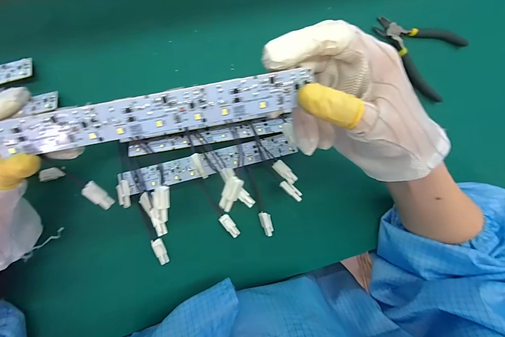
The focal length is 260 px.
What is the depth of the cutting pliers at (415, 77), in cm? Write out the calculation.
Edges: (378, 17), (440, 101)
True size across the line of sight ≈ 13.6 cm
Apparent size = √((440 − 378)² + (101 − 17)²) = 104 px
Depth = focal length × true size ÷ apparent size = 260 × 13.6 ÷ 104 = 34.0 cm
